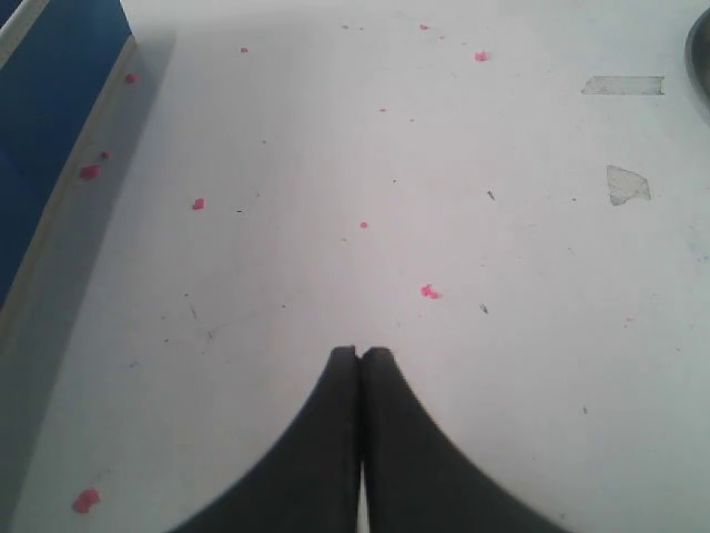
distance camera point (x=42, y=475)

Point (x=42, y=475) sits about 20.7 centimetres away.

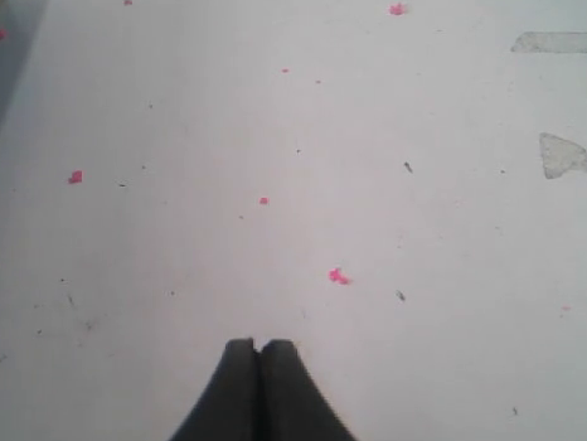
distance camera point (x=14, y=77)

Point (x=14, y=77) sits about 34.9 centimetres away.

